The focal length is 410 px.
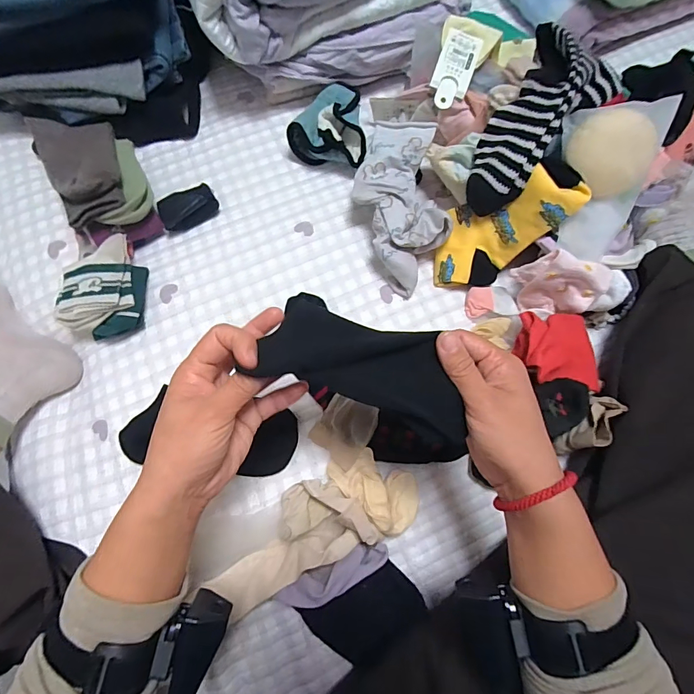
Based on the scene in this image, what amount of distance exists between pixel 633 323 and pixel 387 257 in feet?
0.92

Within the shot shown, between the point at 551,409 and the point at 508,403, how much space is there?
0.17 m

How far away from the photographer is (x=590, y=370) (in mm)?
419

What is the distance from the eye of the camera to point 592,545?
0.853 feet

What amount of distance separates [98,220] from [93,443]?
25.8cm

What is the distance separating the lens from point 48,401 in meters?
0.50

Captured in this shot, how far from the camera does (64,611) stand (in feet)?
0.83

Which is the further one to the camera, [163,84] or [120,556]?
[163,84]

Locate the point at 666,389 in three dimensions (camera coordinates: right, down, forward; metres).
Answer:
(0.297, 0.040, 0.377)

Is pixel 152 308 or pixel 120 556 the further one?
pixel 152 308

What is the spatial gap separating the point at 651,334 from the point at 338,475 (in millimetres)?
356

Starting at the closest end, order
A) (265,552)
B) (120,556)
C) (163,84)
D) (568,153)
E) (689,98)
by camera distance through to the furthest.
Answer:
(120,556) → (265,552) → (568,153) → (689,98) → (163,84)

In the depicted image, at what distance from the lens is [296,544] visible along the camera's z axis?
1.265 feet

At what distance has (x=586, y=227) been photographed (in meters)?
0.43

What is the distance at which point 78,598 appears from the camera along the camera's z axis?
25.0 cm

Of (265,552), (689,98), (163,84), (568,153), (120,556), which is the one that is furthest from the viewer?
(163,84)

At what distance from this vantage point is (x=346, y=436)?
424 mm

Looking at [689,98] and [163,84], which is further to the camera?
[163,84]

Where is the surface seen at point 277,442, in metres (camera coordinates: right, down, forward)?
(-0.077, 0.104, 0.444)

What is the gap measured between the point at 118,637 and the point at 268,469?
20.4 centimetres

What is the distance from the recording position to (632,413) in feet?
1.28

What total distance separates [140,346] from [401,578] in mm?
392

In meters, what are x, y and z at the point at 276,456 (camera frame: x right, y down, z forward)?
(-0.077, 0.119, 0.441)
